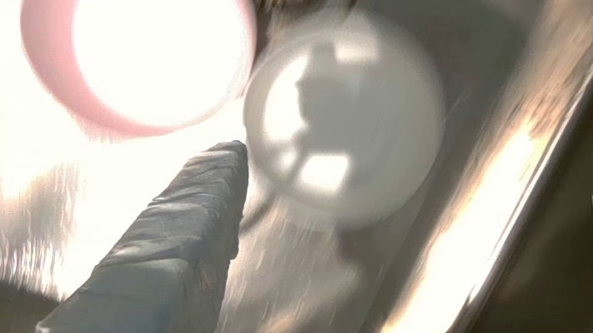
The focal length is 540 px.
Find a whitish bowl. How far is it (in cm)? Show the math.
Position in the image: (344, 117)
Edges: (289, 195), (406, 35)
Apparent span = √((406 - 289)² + (195 - 35)²) = 198 px
Actual span ≈ 13.7 cm
Depth = focal length · actual span / apparent span = 540 · 13.7 / 198 = 37.4 cm
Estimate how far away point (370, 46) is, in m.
0.37
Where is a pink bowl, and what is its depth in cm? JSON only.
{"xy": [140, 29], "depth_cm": 33.2}
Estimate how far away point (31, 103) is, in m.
0.33
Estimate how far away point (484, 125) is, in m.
0.39
